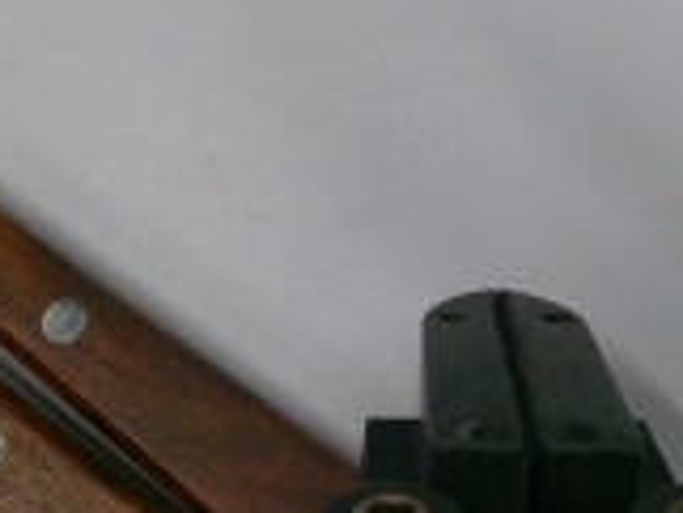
Query: What's the z-distance of the spot at pixel (218, 243) from the camera, in millimetres? Leave out the unit.
Result: 128
Query: Please report the distance between the lens and the spot at pixel (422, 252). (in millimetres) Leave out the unit.
Result: 123
Query: Is it more than 50 mm from the camera to the spot at pixel (489, 184)?
Result: Yes.
Query: Estimate how far the spot at pixel (366, 150) lies from the spot at pixel (489, 184) in the physical scene. (in millimetres) Leave out the unit.
Result: 18
Query: If you stretched a string from the spot at pixel (447, 184) straight to the spot at pixel (489, 349), how long would it be, in millimetres? Leave out the unit.
Result: 45
Query: How much larger is the depth of the spot at pixel (447, 184) than that of the spot at pixel (489, 349), in millimetres? Leave out the unit.
Result: 41
Query: Calculate the distance from the spot at pixel (422, 252) to the spot at pixel (214, 438). (in millimetres) Leave out the unit.
Result: 37
